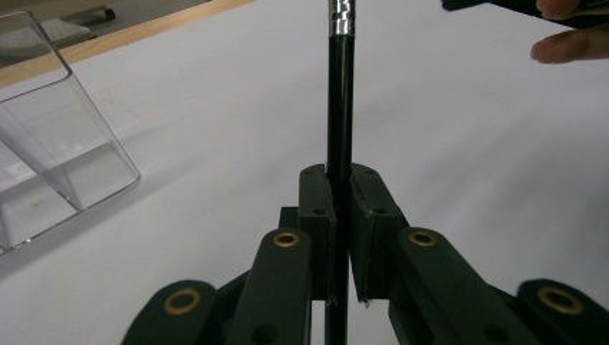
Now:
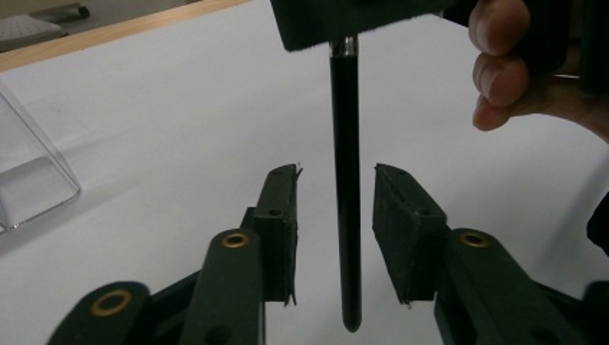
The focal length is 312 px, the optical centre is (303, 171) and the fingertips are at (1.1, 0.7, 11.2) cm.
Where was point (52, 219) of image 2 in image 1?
[118, 202]
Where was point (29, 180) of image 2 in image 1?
[95, 166]
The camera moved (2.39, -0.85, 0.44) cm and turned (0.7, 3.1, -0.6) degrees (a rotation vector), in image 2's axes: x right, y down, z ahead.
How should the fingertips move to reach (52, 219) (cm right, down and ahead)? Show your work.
In image 1: (118, 202)
Lens distortion: small
Corrected for the turn = (118, 202) rotated by (-0.7, -3.1, 0.6) degrees = (94, 205)
Disparity in x = 94 - 52 = 42 px
Pixels from centre = 94 - 303 = -209 px
Depth = (focal length * move right - pixels from centre * move ahead) / disparity = (312 * 2.39 - (-209) * 0.44) / 42 = (745.68 - (-91.96)) / 42 = 837.64 / 42 = 19.9 cm
Right of the camera ~ -16.2 cm
Down from the camera ~ 3.1 cm
From the fingertips = (right, down, depth) - fingertips = (-16.2, 3.1, 19.9) - (1.1, 0.7, 11.2) = (-17.3, 2.4, 8.7) cm
Between the fingers? no
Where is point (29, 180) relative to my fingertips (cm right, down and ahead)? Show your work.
In image 1: (95, 166)
Lens distortion: small
Corrected for the turn = (95, 166) rotated by (-0.7, -3.1, 0.6) degrees = (70, 167)
Disparity in x = 70 - 29 = 41 px
Pixels from centre = 70 - 303 = -233 px
Depth = (focal length * move right - pixels from centre * move ahead) / disparity = (312 * 2.39 - (-233) * 0.44) / 41 = (745.68 - (-102.52)) / 41 = 848.2 / 41 = 20.7 cm
Right of the camera ~ -18.4 cm
Down from the camera ~ 0.6 cm
From the fingertips = (right, down, depth) - fingertips = (-18.4, 0.6, 20.7) - (1.1, 0.7, 11.2) = (-19.5, -0.1, 9.5) cm
Between the fingers? no
